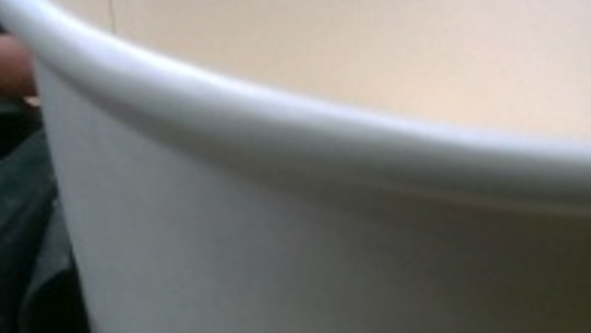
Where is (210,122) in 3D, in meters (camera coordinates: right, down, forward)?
(-0.005, -0.003, 0.042)

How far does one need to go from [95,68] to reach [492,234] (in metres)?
0.029

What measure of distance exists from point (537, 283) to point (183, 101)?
2.7 centimetres

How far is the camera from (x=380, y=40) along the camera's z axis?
111 millimetres

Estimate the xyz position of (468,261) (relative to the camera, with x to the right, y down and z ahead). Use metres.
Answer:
(0.012, 0.006, 0.044)

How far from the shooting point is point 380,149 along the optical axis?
0.040 meters

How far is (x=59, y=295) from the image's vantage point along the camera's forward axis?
7.2 cm

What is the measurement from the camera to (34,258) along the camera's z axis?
0.073 metres

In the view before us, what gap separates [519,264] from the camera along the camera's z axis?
44mm

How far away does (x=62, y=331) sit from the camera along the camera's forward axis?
2.93 inches

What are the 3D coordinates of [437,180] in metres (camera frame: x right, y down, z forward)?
(0.009, 0.001, 0.040)

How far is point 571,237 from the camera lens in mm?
43

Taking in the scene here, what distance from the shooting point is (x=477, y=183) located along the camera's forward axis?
0.040 metres

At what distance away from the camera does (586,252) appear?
0.044 metres

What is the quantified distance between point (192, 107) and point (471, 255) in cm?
2.1
